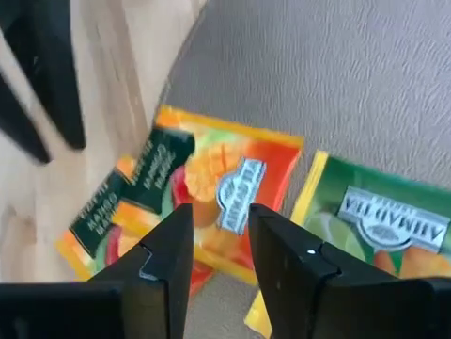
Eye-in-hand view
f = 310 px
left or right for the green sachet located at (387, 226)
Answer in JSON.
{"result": "right"}
